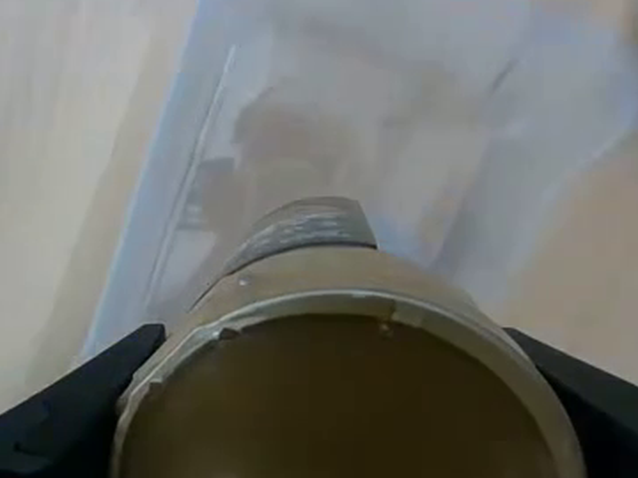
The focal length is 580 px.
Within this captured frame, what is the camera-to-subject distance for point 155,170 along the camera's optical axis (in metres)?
0.25

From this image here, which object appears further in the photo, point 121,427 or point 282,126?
point 282,126

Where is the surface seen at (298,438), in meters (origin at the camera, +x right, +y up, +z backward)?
(-0.003, -0.026, -0.073)

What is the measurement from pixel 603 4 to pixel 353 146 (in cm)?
12.1

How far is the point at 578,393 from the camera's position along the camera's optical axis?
80 mm

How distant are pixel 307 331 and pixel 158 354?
2.0 cm

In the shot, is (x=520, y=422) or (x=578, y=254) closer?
(x=520, y=422)

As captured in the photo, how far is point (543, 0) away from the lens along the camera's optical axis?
25.6 centimetres

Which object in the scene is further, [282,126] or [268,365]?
[282,126]

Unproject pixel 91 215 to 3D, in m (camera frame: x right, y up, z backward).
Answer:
(-0.102, 0.011, -0.246)

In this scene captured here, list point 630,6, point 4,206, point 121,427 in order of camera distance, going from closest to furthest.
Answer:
point 121,427 < point 4,206 < point 630,6

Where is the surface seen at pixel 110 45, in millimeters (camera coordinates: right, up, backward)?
(-87, 81, -233)

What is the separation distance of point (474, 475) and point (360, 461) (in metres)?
0.01

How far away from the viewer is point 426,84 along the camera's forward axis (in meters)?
0.26

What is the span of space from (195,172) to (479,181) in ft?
0.42

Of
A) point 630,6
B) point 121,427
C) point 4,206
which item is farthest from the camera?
point 630,6

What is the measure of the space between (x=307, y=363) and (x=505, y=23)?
0.745 ft

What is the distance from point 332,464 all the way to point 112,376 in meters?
0.03

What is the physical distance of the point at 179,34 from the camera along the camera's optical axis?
237 millimetres

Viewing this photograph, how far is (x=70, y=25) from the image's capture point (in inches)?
9.02

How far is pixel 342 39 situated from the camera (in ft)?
0.81

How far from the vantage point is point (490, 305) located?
0.927 ft

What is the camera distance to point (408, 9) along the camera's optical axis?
9.78 inches
